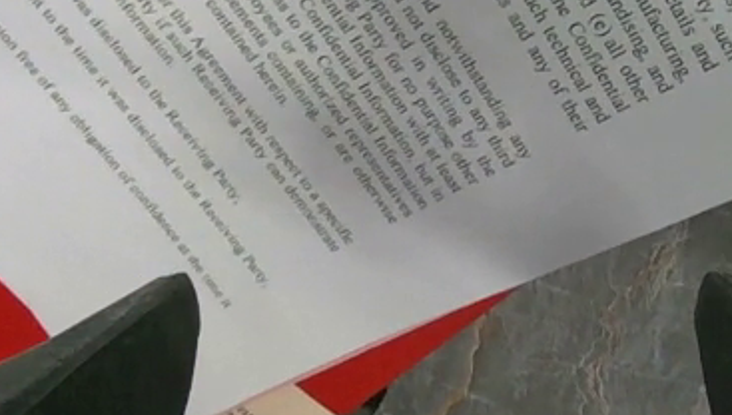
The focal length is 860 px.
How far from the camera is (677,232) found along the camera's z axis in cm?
19.5

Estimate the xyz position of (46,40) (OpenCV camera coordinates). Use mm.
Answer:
(-69, -37, 196)

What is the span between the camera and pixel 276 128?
7.50 inches

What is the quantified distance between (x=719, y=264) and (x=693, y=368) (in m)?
0.032

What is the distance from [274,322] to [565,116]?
9.6 centimetres

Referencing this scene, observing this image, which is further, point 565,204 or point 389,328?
point 389,328

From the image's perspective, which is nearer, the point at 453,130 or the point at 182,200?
the point at 453,130

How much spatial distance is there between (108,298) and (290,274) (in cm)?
5.4

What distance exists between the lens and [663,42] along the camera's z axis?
151 millimetres

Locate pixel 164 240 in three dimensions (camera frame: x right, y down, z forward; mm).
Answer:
(-48, 8, 217)

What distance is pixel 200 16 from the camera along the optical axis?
0.182 m

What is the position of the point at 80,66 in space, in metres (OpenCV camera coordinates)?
(-0.062, -0.031, 0.197)

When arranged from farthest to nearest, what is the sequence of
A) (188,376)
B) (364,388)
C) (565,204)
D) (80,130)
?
(364,388) > (80,130) > (565,204) > (188,376)

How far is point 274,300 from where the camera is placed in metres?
0.218

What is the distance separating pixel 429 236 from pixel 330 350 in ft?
0.159

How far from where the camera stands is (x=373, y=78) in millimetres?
177

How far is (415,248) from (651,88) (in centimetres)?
6.6

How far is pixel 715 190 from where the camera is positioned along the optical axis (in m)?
0.162

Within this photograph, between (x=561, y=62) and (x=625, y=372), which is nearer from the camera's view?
(x=561, y=62)

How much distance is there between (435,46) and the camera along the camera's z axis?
169 millimetres

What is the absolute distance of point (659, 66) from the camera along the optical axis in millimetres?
154

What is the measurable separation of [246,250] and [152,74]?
0.047 m

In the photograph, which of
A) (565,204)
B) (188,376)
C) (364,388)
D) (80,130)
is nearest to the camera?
(188,376)
